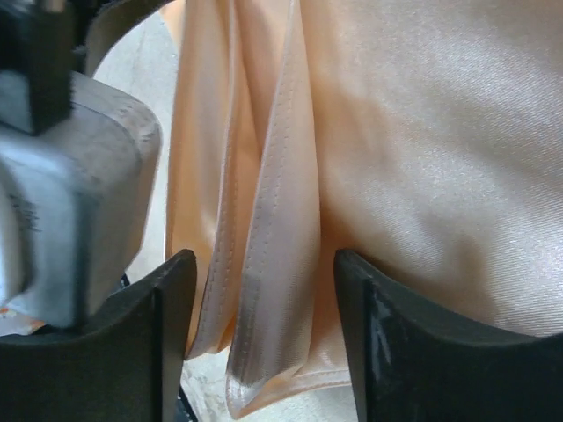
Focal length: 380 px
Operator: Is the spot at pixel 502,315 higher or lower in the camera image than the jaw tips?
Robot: lower
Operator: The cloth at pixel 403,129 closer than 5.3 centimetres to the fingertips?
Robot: nope
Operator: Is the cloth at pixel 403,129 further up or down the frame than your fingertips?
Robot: up
